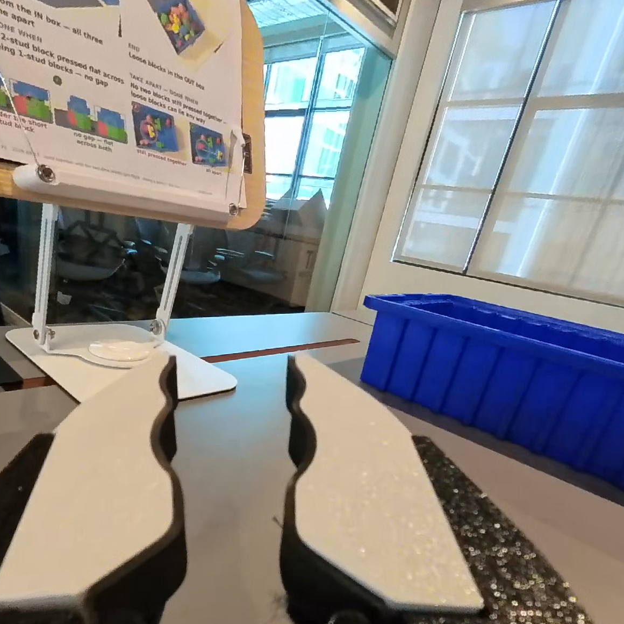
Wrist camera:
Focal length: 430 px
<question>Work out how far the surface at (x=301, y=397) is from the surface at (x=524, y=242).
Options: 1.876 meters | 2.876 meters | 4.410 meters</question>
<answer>4.410 meters</answer>
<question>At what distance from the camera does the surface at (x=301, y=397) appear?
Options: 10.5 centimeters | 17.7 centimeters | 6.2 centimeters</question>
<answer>10.5 centimeters</answer>
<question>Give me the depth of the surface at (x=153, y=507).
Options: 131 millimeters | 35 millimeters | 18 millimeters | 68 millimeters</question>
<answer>68 millimeters</answer>
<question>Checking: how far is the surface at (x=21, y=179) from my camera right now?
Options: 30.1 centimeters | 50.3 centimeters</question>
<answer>30.1 centimeters</answer>
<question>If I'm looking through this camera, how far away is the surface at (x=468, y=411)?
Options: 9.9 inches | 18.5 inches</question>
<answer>18.5 inches</answer>
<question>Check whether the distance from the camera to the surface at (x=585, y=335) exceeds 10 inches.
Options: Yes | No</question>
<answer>Yes</answer>
